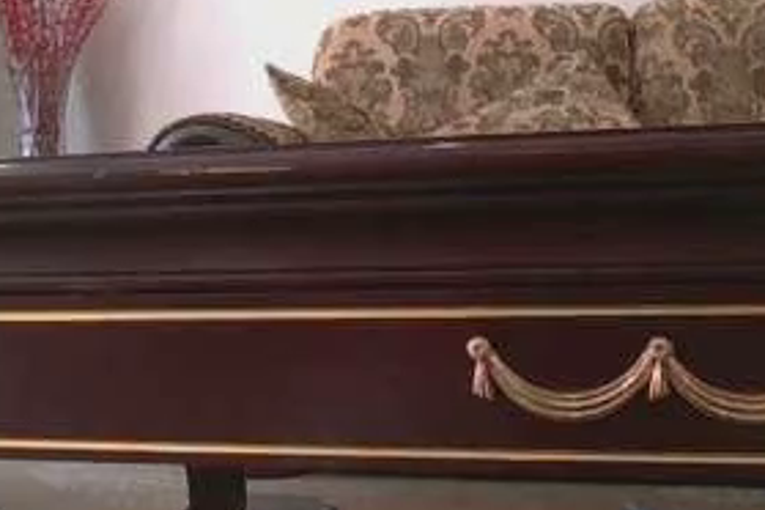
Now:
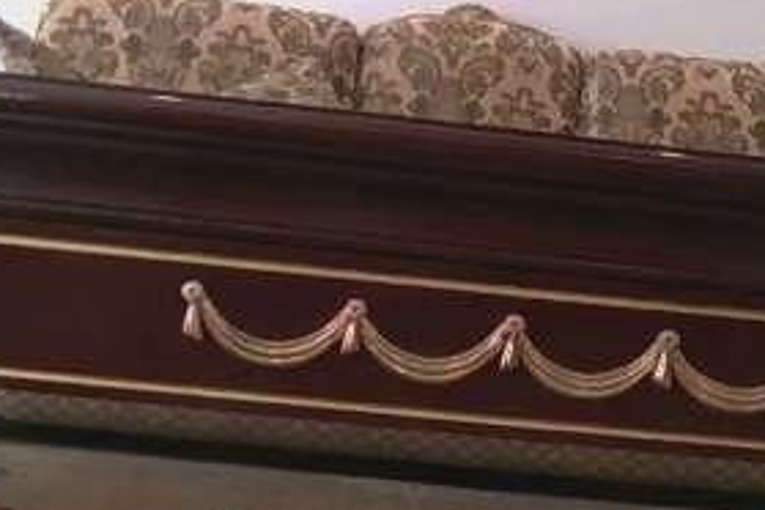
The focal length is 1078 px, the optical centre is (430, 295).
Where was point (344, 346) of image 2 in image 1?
[651, 392]
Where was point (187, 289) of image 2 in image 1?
[472, 346]
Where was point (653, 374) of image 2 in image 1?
out of view
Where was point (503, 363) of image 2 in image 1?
out of view
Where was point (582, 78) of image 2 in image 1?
out of view
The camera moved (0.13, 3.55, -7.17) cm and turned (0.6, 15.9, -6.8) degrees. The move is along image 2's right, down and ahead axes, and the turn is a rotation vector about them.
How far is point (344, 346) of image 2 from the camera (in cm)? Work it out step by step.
In image 1: (651, 392)
Lens distortion: small
With the camera's turn undone = (651, 392) rotated by (-0.6, -15.9, 6.8) degrees = (336, 409)
Parallax in y = 409 − 346 = 63 px
Pixels from centre = 409 − 295 = 114 px
Depth = (focal length × move down − pixels from centre × move ahead) ÷ parallax = (1078 × 3.55 − 114 × (-7.17)) ÷ 63 = (3826.9 − (-817.38)) ÷ 63 = 4644.28 ÷ 63 = 73.7 cm
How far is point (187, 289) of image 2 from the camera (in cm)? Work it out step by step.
In image 1: (472, 346)
Lens distortion: small
With the camera's turn undone = (472, 346) rotated by (-0.6, -15.9, 6.8) degrees = (161, 346)
Parallax in y = 346 − 289 = 57 px
Pixels from centre = 346 − 295 = 51 px
Depth = (focal length × move down − pixels from centre × move ahead) ÷ parallax = (1078 × 3.55 − 51 × (-7.17)) ÷ 57 = (3826.9 − (-365.67)) ÷ 57 = 4192.57 ÷ 57 = 73.6 cm
